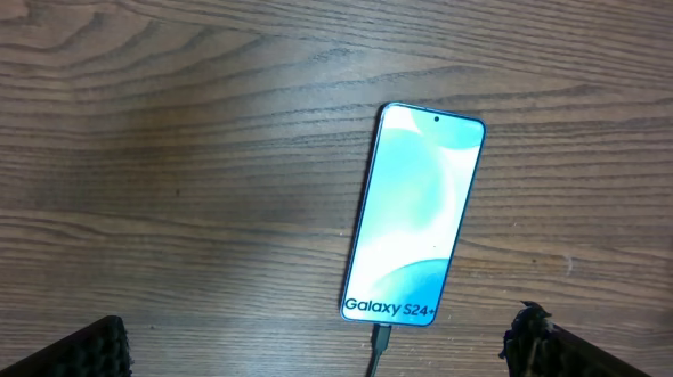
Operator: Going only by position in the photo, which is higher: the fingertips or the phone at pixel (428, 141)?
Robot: The phone at pixel (428, 141)
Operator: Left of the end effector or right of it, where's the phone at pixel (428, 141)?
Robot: Right
